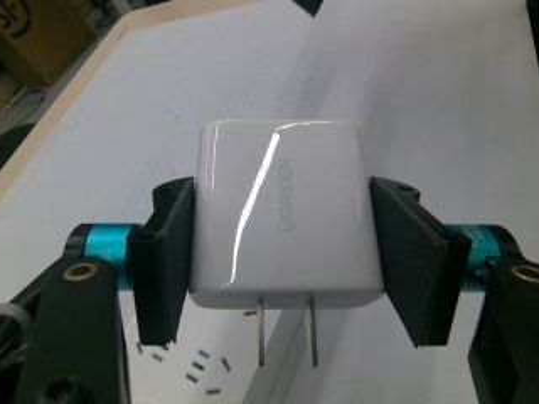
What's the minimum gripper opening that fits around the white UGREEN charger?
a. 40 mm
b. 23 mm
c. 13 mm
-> a.
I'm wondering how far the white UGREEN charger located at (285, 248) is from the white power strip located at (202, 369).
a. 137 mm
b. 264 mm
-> a.
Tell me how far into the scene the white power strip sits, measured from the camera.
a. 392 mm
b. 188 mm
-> b.
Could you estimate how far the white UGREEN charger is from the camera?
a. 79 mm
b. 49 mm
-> a.
